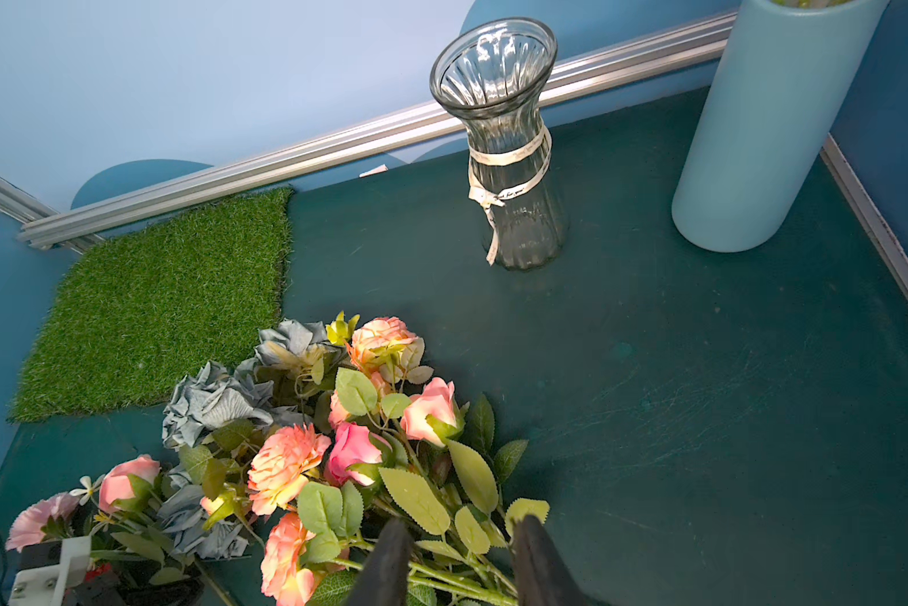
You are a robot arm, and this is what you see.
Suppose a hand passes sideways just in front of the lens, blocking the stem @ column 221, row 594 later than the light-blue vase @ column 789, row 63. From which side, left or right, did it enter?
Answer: Right
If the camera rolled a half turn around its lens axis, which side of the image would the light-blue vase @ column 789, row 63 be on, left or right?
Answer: Left
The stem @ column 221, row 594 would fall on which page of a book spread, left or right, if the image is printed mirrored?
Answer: Right
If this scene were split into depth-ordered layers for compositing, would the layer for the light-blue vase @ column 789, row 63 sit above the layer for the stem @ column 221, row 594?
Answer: Yes
